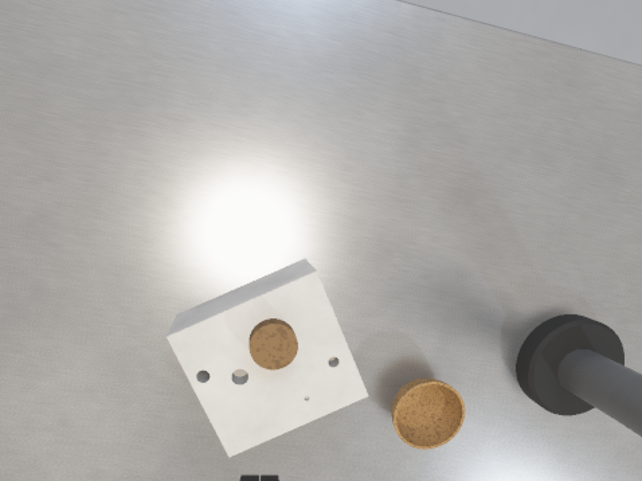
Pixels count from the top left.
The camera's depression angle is 77 degrees.
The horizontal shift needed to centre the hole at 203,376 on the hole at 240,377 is 2.6 cm.
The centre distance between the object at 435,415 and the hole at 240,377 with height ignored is 16.8 cm.
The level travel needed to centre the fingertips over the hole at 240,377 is 1.8 cm.
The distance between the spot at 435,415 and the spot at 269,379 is 17.3 cm.
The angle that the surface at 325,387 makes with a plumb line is 90 degrees.
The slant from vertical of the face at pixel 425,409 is 90 degrees.
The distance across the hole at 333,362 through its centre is 0.8 cm.
